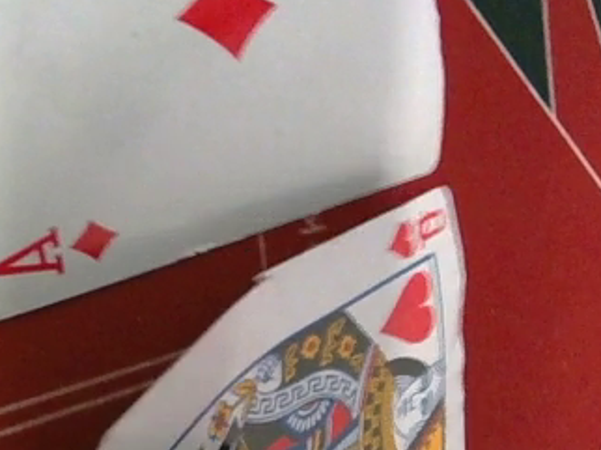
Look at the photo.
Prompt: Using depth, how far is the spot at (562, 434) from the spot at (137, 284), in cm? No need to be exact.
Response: About 11 centimetres.

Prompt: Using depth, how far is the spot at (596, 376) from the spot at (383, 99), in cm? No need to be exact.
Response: About 9 centimetres.

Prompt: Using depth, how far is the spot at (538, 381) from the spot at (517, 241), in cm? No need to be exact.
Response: About 3 centimetres.

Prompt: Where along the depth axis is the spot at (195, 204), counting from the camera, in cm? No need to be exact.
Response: About 10 centimetres.

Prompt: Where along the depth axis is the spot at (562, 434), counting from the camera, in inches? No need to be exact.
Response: About 6 inches.

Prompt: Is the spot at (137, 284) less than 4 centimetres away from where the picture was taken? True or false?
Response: False.

